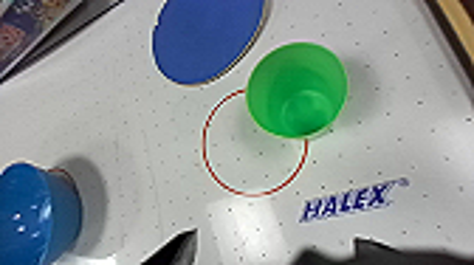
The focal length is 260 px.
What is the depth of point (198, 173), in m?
0.279
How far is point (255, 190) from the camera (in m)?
0.249
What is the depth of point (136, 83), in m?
0.338
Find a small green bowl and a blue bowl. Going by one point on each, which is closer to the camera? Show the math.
Small green bowl: at (297, 91), depth: about 23.9 cm
Blue bowl: at (35, 212), depth: about 35.8 cm
Depths: 23.9 < 35.8
Closer to the camera: small green bowl
